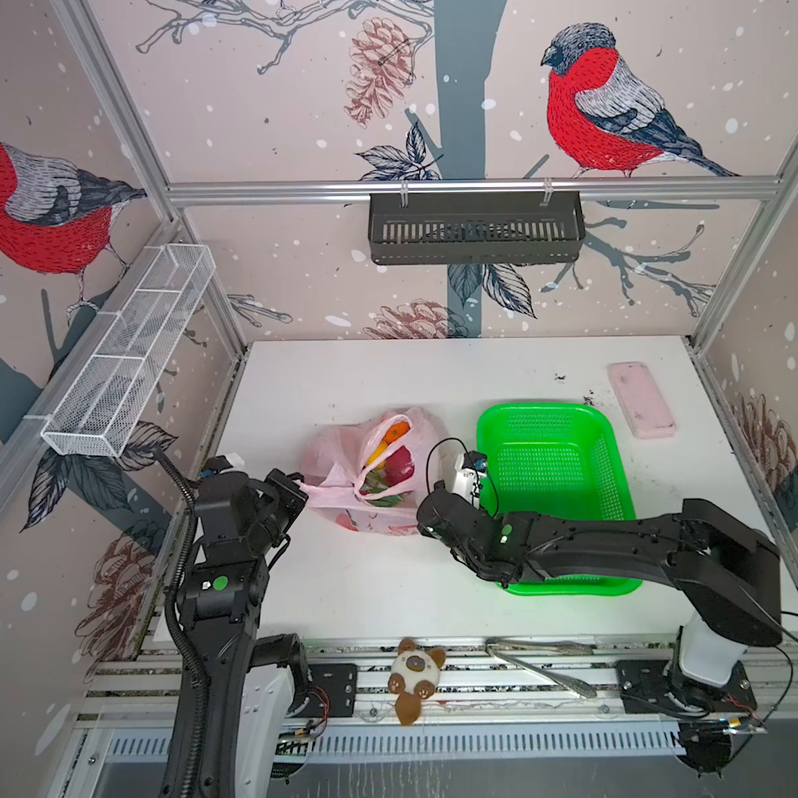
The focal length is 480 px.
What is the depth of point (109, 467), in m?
0.82
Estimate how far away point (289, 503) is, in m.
0.68
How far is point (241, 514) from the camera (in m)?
0.58
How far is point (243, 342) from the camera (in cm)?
128.1
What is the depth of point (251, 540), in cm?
60.2
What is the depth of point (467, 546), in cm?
62.4
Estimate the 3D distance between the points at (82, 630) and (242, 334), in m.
0.73
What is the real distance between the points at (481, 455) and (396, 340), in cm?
60.1
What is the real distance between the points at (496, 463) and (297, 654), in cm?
51.2
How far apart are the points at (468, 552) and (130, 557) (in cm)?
64.7
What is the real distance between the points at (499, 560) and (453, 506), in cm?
8.7
